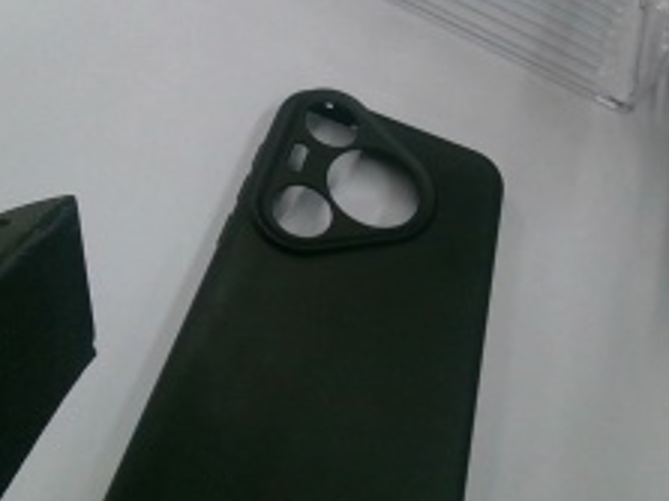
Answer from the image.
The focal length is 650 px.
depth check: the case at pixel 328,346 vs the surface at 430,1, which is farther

the surface at 430,1

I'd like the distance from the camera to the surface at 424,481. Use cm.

15.6 centimetres

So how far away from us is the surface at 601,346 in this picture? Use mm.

201 millimetres

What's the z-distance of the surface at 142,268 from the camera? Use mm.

176 millimetres

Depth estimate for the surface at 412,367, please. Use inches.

6.7 inches

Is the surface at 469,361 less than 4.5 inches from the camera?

no

